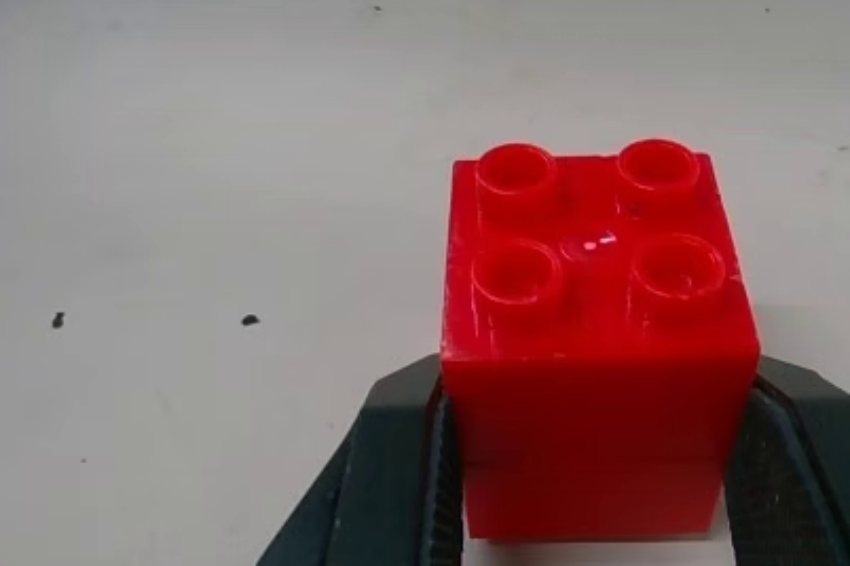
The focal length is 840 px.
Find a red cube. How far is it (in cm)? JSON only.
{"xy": [597, 338], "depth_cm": 7.9}
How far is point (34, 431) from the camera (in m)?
0.113
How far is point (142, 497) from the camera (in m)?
0.108
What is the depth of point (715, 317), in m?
0.080
